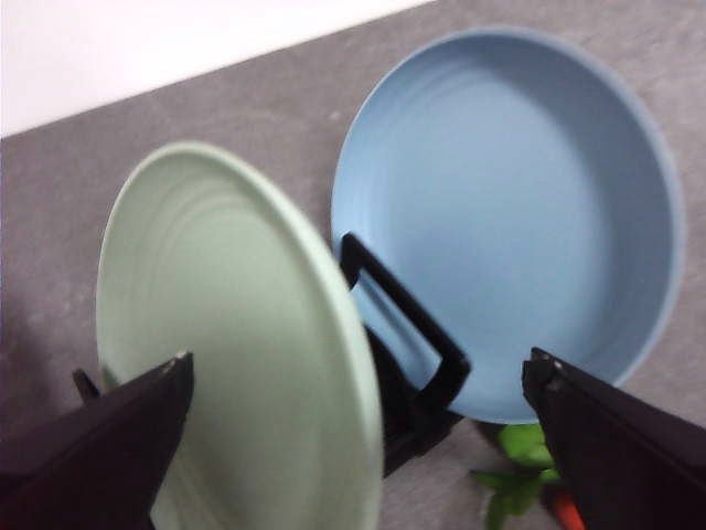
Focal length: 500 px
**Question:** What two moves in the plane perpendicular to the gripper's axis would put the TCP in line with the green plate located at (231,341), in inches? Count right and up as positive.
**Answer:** -2.3, -1.5

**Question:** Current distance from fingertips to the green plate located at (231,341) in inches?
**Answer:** 4.1

